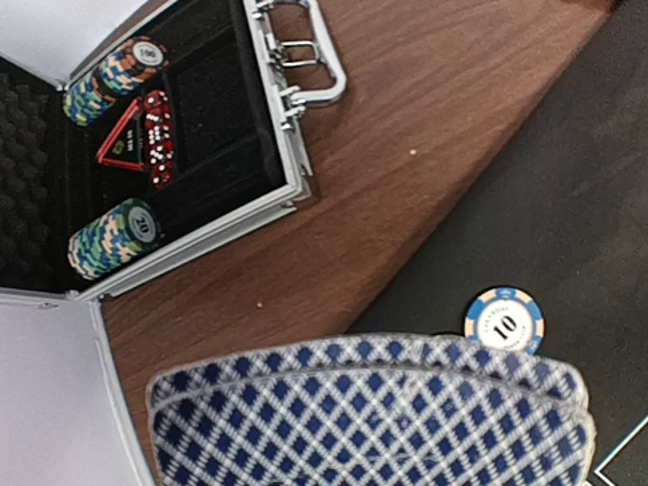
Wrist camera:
Tell me the distance from the camera to pixel [227, 479]. 5.7 cm
Find the depth of pixel [565, 35]. 21.6 cm
Please determine how far apart pixel [617, 99] and pixel [227, 479] are. 24.5 cm
What's the distance to pixel [513, 398] from the camera position? 4.9 cm
Checking: how far is pixel [521, 122] from my camera right now? 22.2 cm
How far is pixel [267, 274] from where the picture was taken? 27.6 cm
How far from the camera would you say pixel [617, 99] is? 19.5 cm
